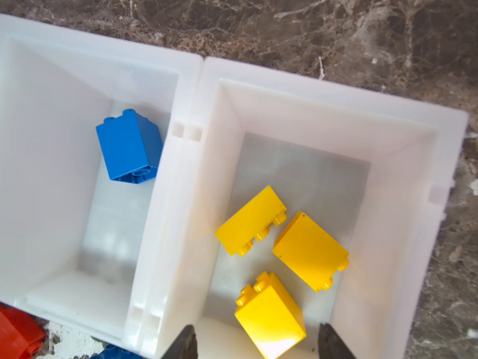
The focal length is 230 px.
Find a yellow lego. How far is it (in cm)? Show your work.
Location: (247, 226)
Edge pixels: (224, 246), (280, 200)
Apparent size = √((280 − 224)² + (246 − 200)²) = 72 px
True size ≈ 4.7 cm
Depth = focal length × true size / apparent size = 230 × 4.7 / 72 = 15.0 cm
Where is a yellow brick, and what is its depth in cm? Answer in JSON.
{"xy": [268, 313], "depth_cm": 15.4}
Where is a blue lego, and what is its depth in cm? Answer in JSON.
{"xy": [128, 135], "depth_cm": 16.4}
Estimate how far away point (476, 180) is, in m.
0.168
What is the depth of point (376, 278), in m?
0.123
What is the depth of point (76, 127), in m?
0.173
